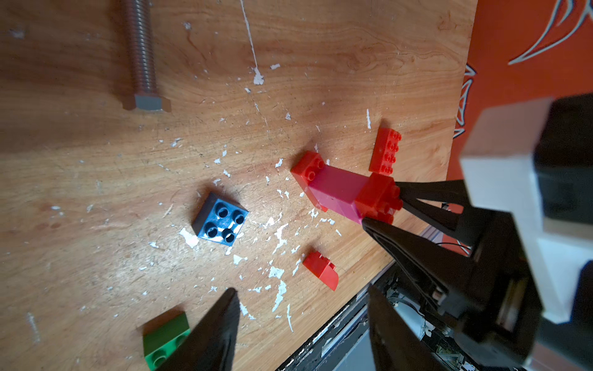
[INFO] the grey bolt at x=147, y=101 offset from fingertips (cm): left by 8.8; up by 7.2; forward by 6.4
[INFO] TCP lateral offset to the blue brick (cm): left by 6.4
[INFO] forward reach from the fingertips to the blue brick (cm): 7.3
